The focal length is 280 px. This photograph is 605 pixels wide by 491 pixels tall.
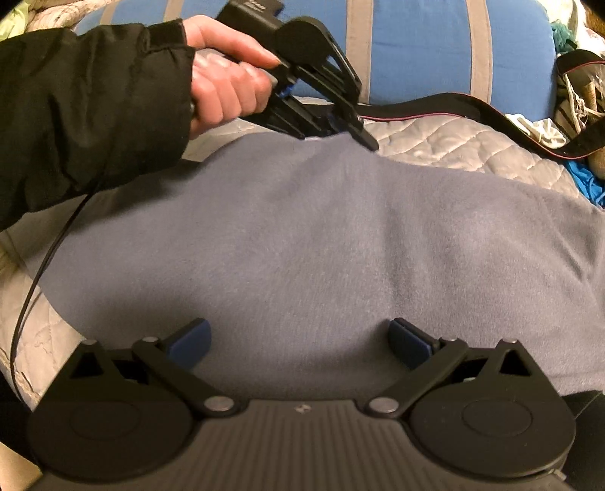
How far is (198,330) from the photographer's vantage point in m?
0.109

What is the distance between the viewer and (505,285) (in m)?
0.145

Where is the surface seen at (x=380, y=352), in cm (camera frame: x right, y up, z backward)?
(3.6, -4.4, -12.1)

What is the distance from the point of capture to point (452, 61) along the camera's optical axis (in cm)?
33.0

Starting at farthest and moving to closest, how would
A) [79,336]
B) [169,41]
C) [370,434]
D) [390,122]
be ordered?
[390,122]
[79,336]
[169,41]
[370,434]

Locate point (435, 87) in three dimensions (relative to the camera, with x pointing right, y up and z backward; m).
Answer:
(0.221, 0.279, -0.364)

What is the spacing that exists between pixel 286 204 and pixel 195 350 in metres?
0.114

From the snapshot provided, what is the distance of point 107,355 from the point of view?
0.068m

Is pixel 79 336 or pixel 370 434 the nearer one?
pixel 370 434

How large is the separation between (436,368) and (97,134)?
0.627 feet

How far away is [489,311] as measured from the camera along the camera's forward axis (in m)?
0.136

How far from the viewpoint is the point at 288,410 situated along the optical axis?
5.6 cm

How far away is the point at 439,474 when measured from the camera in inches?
1.33

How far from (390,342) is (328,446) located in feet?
0.283

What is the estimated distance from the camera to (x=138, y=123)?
13.1 cm

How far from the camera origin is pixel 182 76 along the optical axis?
0.435ft

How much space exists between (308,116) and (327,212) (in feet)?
0.371

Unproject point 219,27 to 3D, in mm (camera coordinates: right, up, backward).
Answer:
(-58, 165, -146)

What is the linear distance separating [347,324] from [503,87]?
1.618 ft

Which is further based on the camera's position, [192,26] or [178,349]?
[192,26]

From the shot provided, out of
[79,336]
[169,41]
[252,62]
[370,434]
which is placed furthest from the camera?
[252,62]

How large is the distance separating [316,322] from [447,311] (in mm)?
75

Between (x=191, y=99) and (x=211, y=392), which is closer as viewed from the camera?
(x=211, y=392)
